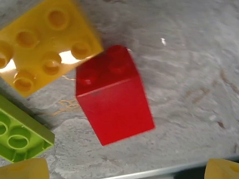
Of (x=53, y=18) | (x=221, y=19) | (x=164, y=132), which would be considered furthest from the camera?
(x=164, y=132)

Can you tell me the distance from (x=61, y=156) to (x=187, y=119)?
3.96 inches

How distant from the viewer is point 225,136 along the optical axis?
18.5 centimetres

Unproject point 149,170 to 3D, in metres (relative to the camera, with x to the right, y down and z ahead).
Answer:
(0.027, 0.073, 0.195)

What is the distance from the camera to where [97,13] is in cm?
11.0

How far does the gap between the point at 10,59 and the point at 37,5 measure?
1.06 inches

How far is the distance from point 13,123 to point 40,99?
0.071 feet

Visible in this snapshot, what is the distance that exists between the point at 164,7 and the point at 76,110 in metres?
0.084

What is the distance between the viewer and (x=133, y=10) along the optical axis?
0.112 metres

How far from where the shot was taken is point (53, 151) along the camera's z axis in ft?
0.531

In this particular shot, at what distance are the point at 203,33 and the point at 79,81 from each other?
0.077 metres

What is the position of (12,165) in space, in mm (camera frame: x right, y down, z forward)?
(-41, 29, 82)

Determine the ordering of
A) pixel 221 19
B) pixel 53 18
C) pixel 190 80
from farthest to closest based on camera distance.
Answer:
pixel 190 80 > pixel 221 19 > pixel 53 18

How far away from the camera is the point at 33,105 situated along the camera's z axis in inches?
5.36

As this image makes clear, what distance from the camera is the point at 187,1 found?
11.4 centimetres

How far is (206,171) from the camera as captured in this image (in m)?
0.090

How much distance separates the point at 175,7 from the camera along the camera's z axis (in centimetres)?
11.5

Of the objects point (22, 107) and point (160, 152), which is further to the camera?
point (160, 152)

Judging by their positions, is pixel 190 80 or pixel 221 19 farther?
pixel 190 80

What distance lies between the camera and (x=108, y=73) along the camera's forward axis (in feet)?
0.335

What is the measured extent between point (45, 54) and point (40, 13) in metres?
0.018

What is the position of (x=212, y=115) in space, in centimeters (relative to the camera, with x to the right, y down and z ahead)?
(7.3, 2.1, 16.7)

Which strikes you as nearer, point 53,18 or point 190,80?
point 53,18
